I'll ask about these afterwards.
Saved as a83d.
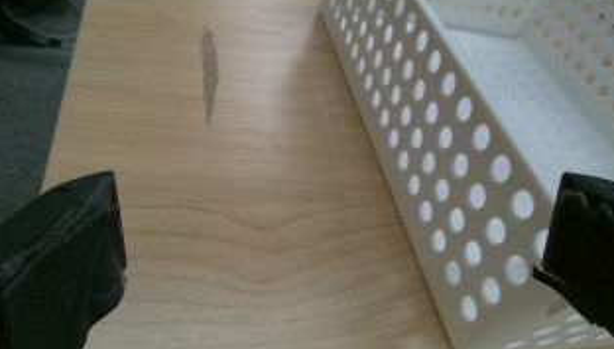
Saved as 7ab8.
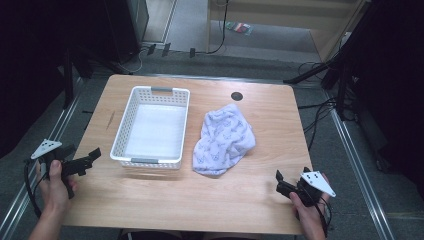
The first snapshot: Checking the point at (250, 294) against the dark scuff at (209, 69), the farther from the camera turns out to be the dark scuff at (209, 69).
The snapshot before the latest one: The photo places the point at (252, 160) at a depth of 21 cm.
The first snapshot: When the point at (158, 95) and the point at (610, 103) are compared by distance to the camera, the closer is the point at (158, 95).
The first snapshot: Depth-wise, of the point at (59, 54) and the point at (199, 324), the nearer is the point at (199, 324).
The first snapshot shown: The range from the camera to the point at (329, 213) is 20 cm.
